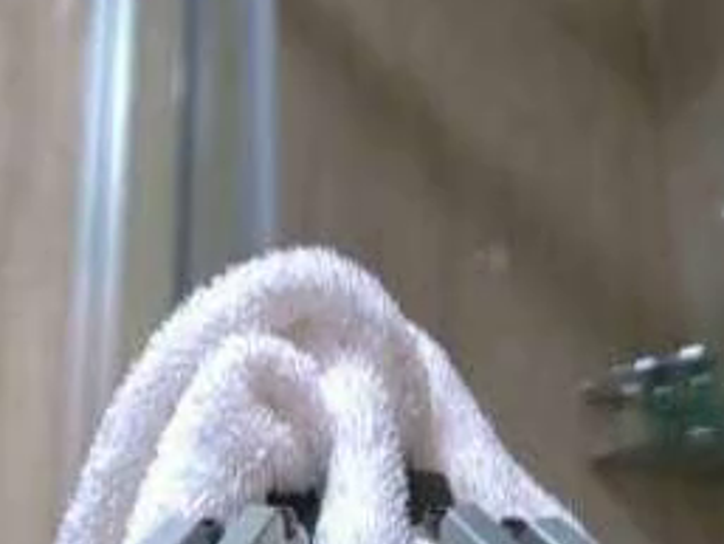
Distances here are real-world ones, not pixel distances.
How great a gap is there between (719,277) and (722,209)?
0.072 meters

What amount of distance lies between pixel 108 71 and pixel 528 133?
588 millimetres

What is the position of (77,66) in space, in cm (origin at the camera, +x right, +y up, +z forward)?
(-33.9, 18.4, 105.5)

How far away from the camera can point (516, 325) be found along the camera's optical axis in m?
1.198

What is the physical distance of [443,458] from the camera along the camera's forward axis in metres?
0.201

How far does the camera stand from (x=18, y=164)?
3.257 ft

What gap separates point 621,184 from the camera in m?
1.341

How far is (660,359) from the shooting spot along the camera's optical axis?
3.892 feet

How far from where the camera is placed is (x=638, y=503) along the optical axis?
47.10 inches

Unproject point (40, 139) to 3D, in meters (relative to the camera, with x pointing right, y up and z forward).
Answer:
(-0.367, 0.113, 1.011)

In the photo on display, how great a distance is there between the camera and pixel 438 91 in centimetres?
125.1

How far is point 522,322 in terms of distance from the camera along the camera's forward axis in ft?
3.943

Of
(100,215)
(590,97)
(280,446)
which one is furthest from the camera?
(590,97)

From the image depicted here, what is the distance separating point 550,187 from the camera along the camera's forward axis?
1.285 m

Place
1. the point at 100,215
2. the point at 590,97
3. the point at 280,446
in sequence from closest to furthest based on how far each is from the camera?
the point at 280,446 < the point at 100,215 < the point at 590,97

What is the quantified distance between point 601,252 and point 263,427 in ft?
3.808

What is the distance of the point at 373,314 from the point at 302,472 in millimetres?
35

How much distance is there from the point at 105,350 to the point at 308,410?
0.785m

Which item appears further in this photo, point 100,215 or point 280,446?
point 100,215

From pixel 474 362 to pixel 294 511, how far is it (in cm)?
99.2

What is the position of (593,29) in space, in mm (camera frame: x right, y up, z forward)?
(349, 280, 1408)
